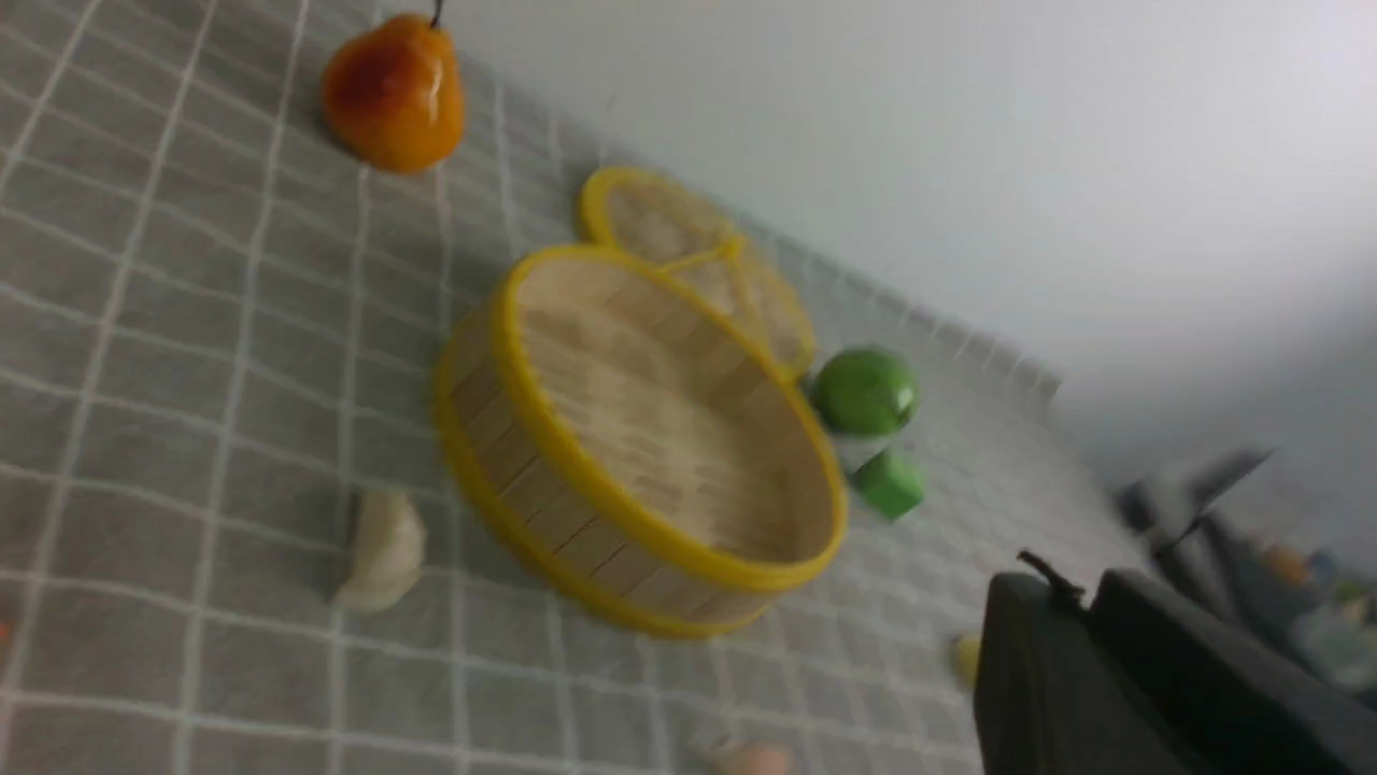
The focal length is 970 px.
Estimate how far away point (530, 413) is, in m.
0.426
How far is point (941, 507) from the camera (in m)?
0.804
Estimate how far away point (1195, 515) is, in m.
1.226
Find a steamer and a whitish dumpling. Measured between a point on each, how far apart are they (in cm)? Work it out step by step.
Steamer: at (538, 506), depth ≈ 43.1 cm
Whitish dumpling: at (382, 552), depth ≈ 38.4 cm
Gap across the image ≈ 5.5 cm
Depth gap = 43.1 - 38.4 = 4.7 cm
Total distance = √(gap across the image² + depth gap²) = √(5.5² + 4.7²) = 7.2 cm
